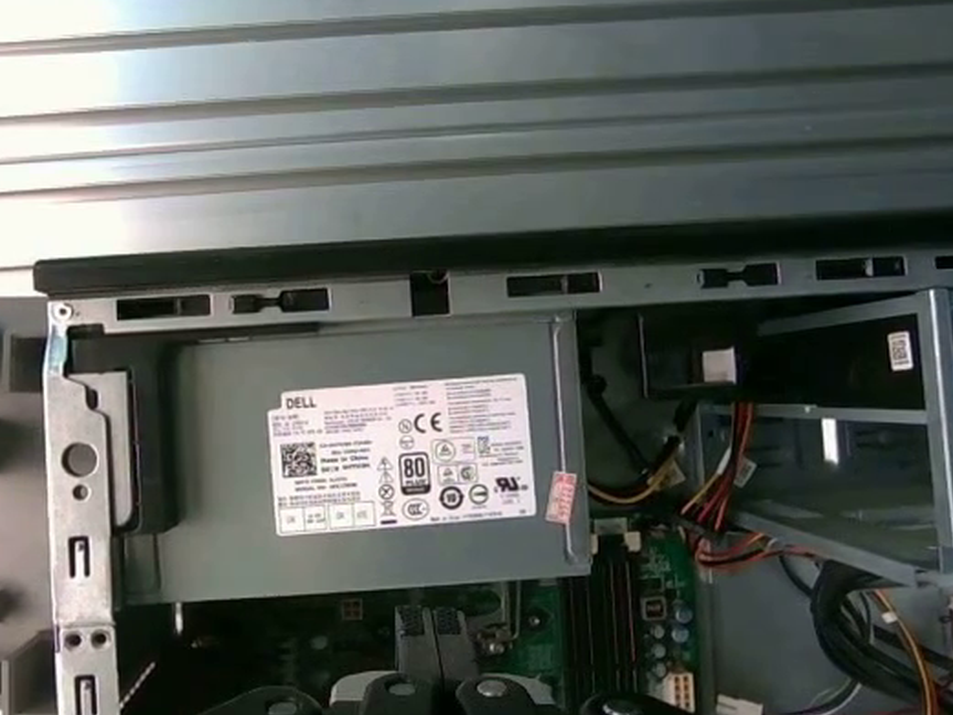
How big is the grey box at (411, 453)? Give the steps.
True size: about 12.0 cm
Endpoints: (177, 469), (580, 443)
Size in pixels = sqrt((580 - 177)^2 + (469 - 443)^2) = 404 px
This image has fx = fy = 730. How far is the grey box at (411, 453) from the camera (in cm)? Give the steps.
Depth = focal length * true size / size in pixels = 730 * 12.0 / 404 = 21.7 cm
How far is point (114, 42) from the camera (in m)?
0.378
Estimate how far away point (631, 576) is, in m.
0.350
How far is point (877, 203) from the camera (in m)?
0.383
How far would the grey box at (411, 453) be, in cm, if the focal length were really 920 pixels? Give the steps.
Depth = focal length * true size / size in pixels = 920 * 12.0 / 404 = 27.3 cm
